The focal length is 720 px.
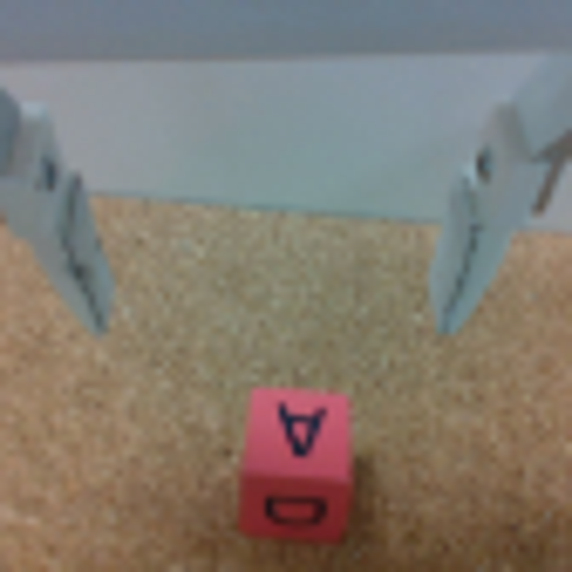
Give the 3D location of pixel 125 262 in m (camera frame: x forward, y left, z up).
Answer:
(0.334, 0.078, 0.012)

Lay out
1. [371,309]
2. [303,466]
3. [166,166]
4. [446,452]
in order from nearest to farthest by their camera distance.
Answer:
[303,466], [446,452], [371,309], [166,166]

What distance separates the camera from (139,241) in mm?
345

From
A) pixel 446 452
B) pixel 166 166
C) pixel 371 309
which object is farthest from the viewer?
pixel 166 166

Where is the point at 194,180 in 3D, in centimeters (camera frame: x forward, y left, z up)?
(38.2, 5.3, 5.7)

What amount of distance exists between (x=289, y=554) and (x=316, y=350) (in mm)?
90

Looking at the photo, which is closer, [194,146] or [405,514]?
[405,514]

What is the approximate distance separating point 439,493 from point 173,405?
10.4 centimetres

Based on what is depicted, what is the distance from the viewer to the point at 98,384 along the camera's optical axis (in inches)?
11.07

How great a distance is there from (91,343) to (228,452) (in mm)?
77

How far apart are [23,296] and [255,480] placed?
0.151 meters

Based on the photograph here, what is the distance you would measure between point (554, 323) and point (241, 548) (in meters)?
0.172

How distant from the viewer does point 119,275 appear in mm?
326

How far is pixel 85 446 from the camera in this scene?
261 millimetres

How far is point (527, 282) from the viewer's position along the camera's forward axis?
1.112 ft

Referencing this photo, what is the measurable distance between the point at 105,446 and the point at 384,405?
107mm

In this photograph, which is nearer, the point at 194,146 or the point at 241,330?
the point at 241,330

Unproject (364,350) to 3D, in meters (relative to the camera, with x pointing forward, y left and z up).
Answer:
(0.302, -0.030, -0.027)

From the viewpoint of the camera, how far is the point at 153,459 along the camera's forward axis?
25.9 cm

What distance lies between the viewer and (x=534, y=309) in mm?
325

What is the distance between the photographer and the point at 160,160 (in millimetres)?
377

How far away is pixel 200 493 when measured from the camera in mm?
250

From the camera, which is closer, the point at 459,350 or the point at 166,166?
the point at 459,350
